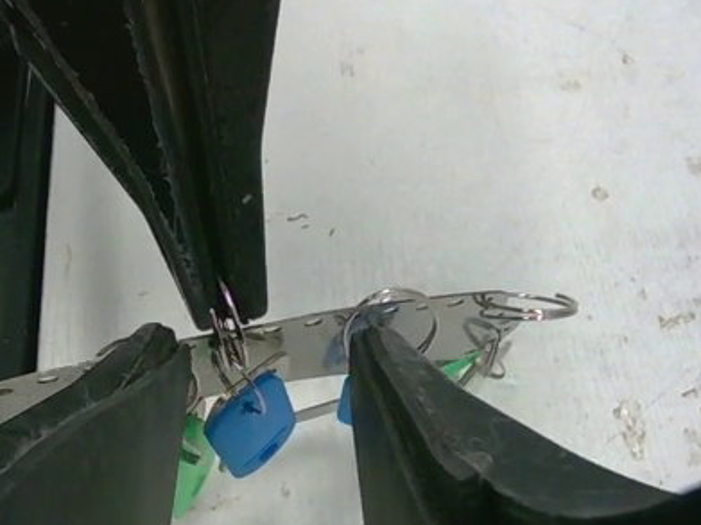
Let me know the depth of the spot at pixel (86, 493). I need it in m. around 0.079 m
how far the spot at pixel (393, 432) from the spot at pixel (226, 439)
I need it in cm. around 7.3 cm
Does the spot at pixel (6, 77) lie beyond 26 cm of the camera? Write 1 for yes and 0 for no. 1
